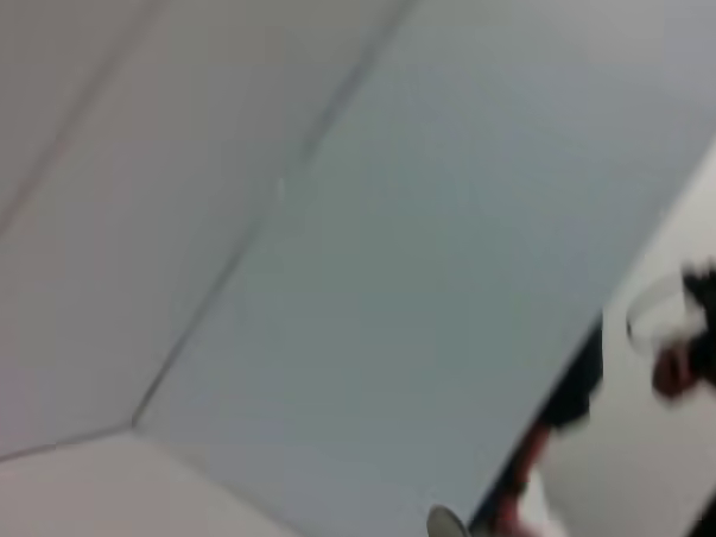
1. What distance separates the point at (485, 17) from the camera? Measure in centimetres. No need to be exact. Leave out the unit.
87
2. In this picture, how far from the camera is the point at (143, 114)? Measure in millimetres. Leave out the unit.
519
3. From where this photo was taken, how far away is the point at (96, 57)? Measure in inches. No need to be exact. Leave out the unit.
18
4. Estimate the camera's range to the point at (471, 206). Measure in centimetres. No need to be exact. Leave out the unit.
82
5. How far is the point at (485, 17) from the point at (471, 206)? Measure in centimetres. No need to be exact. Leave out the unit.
23
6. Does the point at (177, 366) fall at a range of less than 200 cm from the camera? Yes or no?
Yes
